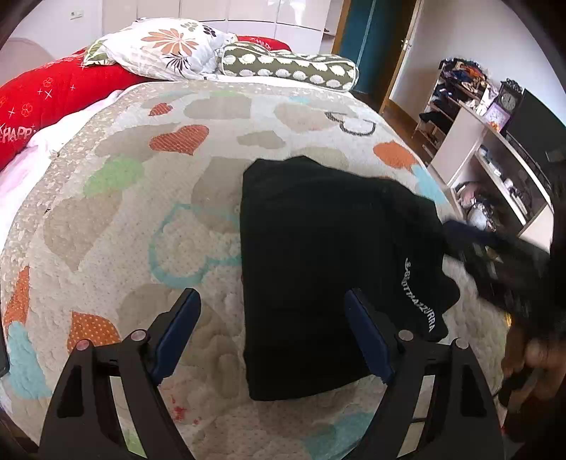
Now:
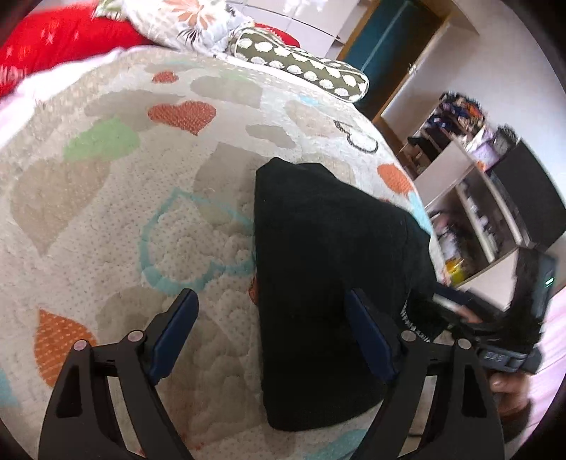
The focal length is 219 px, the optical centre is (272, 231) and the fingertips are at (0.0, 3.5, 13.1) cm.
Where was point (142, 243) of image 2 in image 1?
[150, 249]
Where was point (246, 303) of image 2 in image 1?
[238, 288]
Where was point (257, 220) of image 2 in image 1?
[241, 218]
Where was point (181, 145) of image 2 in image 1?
[179, 166]
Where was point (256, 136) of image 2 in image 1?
[247, 144]
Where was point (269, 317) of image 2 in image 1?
[252, 307]
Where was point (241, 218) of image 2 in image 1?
[233, 217]
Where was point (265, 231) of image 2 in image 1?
[248, 226]
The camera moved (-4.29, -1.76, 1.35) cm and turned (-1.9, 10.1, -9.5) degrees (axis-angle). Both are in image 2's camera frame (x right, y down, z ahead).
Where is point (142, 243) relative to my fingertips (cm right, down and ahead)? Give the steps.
Match in image 1: (150, 249)
Lens distortion: large, but it has little effect on this depth
With the camera's turn undone = (150, 249) rotated by (1.9, -10.1, 9.5) degrees = (93, 217)
Shift in x = 93 − 142 = -49 px
Pixels from centre = 93 − 272 = -179 px
Depth = (focal length × move right − pixels from centre × move ahead) / shift = (219 × (-4.29) − (-179) × 1.35) / (-49) = (-939.51 − (-241.65)) / (-49) = -697.86 / (-49) = 14.2 cm
Right of the camera ≈ -9.7 cm
Down from the camera ≈ 0.8 cm
From the fingertips = (right, down, depth) − fingertips = (-9.7, 0.8, 14.2) − (0.0, 3.5, 13.1) = (-9.7, -2.7, 1.1) cm
Would the fingertips close on that exact spot? no
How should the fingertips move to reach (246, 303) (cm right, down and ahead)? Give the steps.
Match in image 1: (238, 288)
Lens distortion: small
With the camera's turn undone = (238, 288) rotated by (1.9, -10.1, 9.5) degrees = (189, 273)
Shift in x = 189 − 246 = -57 px
Pixels from centre = 189 − 272 = -83 px
Depth = (focal length × move right − pixels from centre × move ahead) / shift = (219 × (-4.29) − (-83) × 1.35) / (-57) = (-939.51 − (-112.05)) / (-57) = -827.46 / (-57) = 14.5 cm
Right of the camera ≈ -1.8 cm
Down from the camera ≈ 4.9 cm
From the fingertips = (right, down, depth) − fingertips = (-1.8, 4.9, 14.5) − (0.0, 3.5, 13.1) = (-1.8, 1.4, 1.4) cm
Would the fingertips close on that exact spot? maybe
